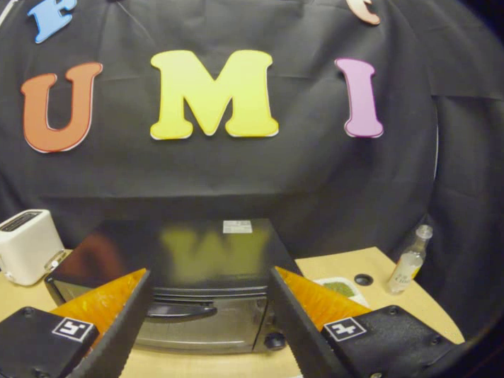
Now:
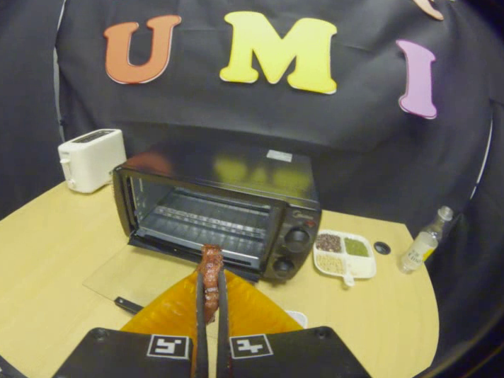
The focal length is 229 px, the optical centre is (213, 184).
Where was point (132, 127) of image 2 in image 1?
[61, 203]
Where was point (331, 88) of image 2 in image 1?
[273, 129]
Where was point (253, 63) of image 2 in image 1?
[186, 113]
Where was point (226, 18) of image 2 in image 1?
[153, 60]
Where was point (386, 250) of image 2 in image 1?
[368, 280]
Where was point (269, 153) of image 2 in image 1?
[224, 227]
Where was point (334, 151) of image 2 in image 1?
[287, 197]
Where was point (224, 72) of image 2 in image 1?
[155, 129]
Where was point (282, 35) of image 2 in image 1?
[214, 75]
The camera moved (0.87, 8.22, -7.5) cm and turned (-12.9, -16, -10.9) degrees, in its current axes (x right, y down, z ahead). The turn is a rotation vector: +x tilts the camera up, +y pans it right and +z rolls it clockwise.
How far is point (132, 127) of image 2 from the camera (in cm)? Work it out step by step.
In image 1: (61, 203)
Lens distortion: too large to triangulate
Depth by eye ~ 78.9 cm
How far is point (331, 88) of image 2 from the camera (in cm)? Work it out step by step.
In image 1: (273, 129)
Lens distortion: too large to triangulate
Depth by eye ~ 55.9 cm
